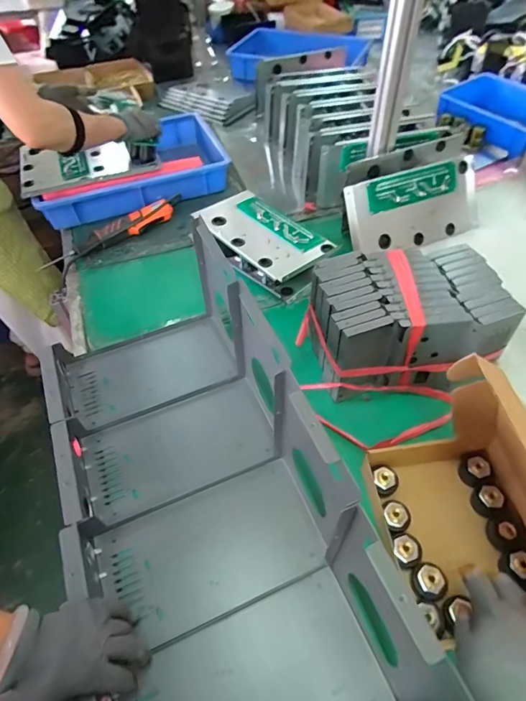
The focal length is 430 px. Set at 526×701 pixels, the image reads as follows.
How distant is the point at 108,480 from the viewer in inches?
23.90

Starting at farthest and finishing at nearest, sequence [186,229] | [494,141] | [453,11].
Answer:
[453,11], [494,141], [186,229]

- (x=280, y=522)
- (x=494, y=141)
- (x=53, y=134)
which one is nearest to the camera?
(x=280, y=522)

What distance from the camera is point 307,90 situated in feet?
3.434

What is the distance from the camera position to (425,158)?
34.82 inches

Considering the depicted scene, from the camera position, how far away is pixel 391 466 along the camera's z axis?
582 mm

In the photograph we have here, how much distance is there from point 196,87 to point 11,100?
0.872 metres

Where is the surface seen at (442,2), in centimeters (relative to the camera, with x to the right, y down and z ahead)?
(68.9, -133.9, 165.4)

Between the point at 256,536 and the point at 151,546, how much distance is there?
0.433 feet

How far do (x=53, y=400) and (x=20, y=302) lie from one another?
0.524 metres

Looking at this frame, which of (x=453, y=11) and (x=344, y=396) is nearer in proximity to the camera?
(x=344, y=396)

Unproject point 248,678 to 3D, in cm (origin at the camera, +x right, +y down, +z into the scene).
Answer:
(-1.6, 35.5, 46.5)

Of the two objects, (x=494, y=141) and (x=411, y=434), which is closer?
(x=411, y=434)

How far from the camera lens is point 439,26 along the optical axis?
1558 millimetres

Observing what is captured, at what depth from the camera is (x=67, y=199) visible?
89.7 centimetres

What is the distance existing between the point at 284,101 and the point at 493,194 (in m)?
0.540

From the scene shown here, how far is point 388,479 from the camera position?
1.819 feet

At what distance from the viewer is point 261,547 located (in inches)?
21.24

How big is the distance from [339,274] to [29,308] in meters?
0.787

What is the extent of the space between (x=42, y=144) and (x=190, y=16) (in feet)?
4.510

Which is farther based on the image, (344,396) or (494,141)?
(494,141)

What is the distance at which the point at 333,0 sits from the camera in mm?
1647

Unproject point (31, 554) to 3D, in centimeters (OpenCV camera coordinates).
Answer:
(-65.9, 57.9, 122.4)
